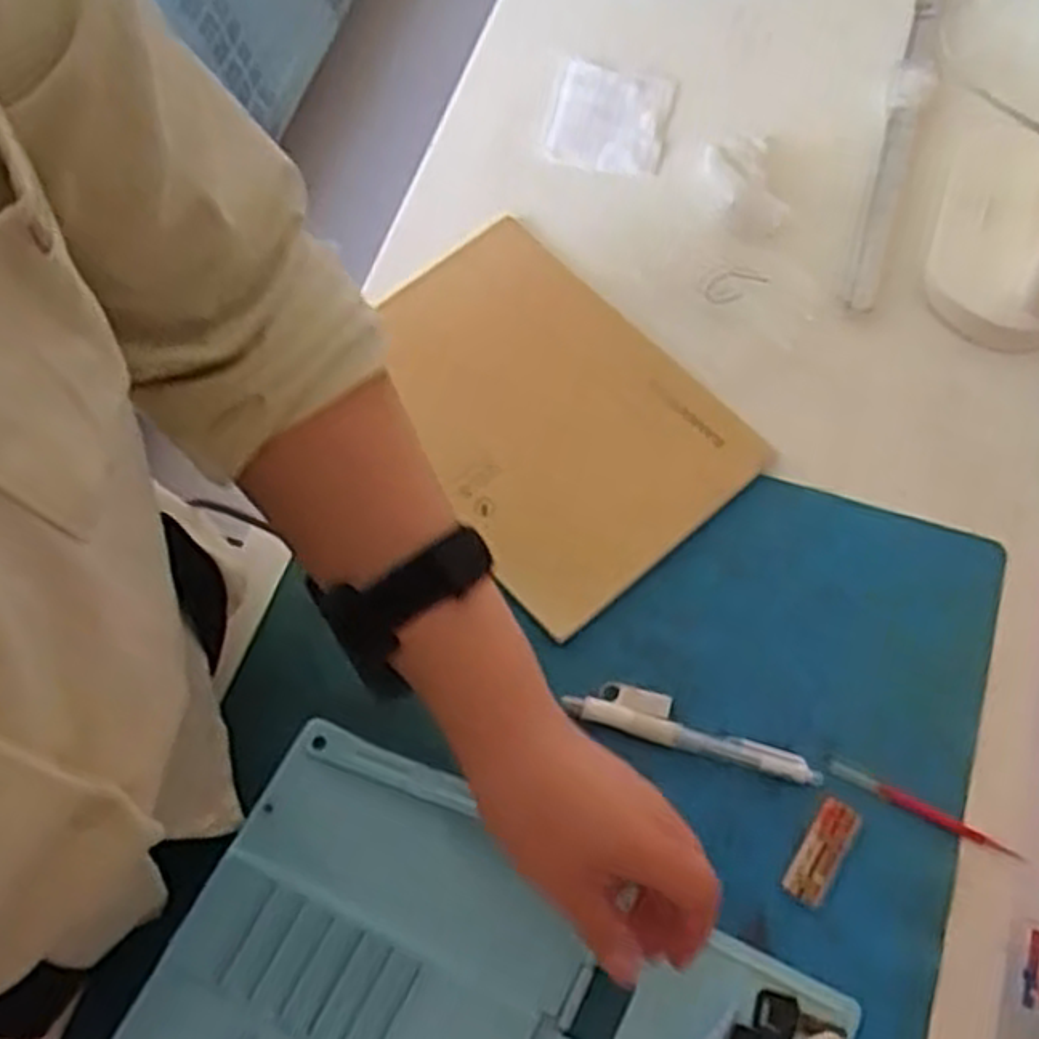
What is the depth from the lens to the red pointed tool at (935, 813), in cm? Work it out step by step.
Edges: (829, 763), (1021, 859)
Real span parallel to the image plane ≈ 11.2 cm
Span in pixels = √((1021 - 829)² + (859 - 763)²) = 215 px
Focal length ≈ 1080 px
Depth = focal length · real span / span in pixels = 1080 · 11.2 / 215 = 56.3 cm
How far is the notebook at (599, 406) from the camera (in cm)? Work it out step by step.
Edges: (426, 269), (669, 553)
Real span parallel to the image plane ≈ 22.9 cm
Span in pixels = √((669 - 426)² + (553 - 269)²) = 374 px
Depth = focal length · real span / span in pixels = 1080 · 22.9 / 374 = 66.1 cm
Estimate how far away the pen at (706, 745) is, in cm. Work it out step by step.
Edges: (559, 701), (822, 776)
Real span parallel to the image plane ≈ 14.7 cm
Span in pixels = √((822 - 559)² + (776 - 701)²) = 273 px
Depth = focal length · real span / span in pixels = 1080 · 14.7 / 273 = 58.2 cm
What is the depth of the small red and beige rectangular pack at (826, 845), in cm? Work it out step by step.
Edges: (847, 804), (797, 901)
Real span parallel to the image plane ≈ 5.6 cm
Span in pixels = √((847 - 797)² + (901 - 804)²) = 109 px
Depth = focal length · real span / span in pixels = 1080 · 5.6 / 109 = 55.5 cm
